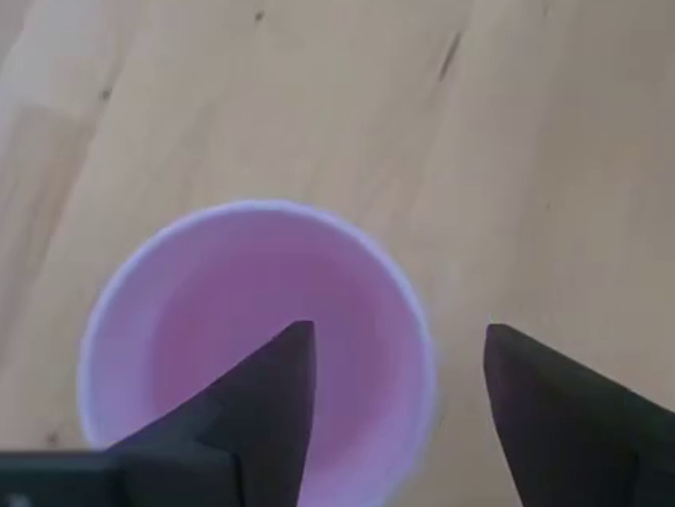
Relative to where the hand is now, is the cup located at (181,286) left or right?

left

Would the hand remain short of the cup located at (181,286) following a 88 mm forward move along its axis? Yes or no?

no

